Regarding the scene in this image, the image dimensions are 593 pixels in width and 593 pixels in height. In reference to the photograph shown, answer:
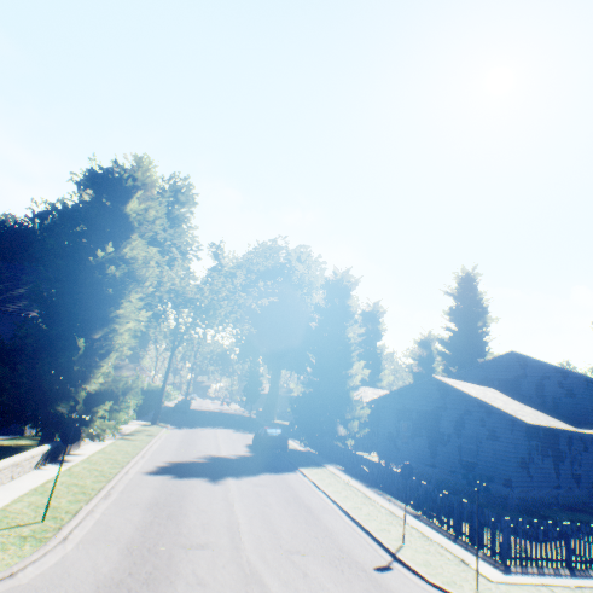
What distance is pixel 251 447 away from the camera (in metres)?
31.1

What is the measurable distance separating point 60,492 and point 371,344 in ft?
169

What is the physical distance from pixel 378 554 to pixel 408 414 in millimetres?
16576

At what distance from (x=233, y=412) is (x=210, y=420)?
2673cm

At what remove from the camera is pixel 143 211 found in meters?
22.1

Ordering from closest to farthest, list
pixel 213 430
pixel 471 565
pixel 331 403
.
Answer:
1. pixel 471 565
2. pixel 331 403
3. pixel 213 430

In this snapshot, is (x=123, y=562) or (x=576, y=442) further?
(x=576, y=442)

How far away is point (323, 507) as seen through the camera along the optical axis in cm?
1621

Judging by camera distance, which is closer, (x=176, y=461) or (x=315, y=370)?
(x=176, y=461)

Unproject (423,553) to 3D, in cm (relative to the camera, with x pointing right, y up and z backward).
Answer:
(385, -766, -1198)

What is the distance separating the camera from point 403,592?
31.1ft

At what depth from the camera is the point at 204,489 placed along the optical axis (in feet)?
54.5

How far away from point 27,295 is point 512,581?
111 ft

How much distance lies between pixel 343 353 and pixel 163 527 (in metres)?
21.8

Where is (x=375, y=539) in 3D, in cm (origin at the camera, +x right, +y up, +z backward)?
(260, -783, -1305)

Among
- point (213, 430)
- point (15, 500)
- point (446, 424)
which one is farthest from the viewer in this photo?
point (213, 430)

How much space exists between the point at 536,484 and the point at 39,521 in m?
23.4

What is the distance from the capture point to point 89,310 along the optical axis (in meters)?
20.8

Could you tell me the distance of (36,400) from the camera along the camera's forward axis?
18.4 metres

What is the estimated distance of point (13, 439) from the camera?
865 inches

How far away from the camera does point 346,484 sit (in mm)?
20813

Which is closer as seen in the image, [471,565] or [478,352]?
[471,565]

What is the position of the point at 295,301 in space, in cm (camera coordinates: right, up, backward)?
(1, -66, -6299)
